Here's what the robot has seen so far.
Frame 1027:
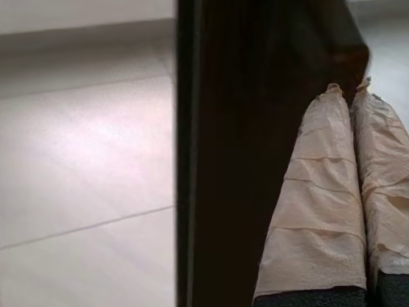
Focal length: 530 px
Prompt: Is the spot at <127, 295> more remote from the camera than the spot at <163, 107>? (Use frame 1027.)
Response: no

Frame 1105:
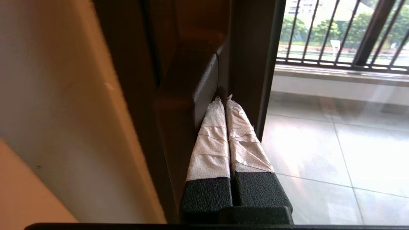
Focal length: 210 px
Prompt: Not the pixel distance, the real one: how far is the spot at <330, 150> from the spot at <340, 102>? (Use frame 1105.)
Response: about 52 cm

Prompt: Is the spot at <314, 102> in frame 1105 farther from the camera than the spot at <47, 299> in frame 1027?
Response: yes

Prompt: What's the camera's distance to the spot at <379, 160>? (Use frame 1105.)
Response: about 135 cm

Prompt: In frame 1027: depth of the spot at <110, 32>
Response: about 202 cm

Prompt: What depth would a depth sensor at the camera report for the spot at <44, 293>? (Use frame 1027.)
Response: about 136 cm

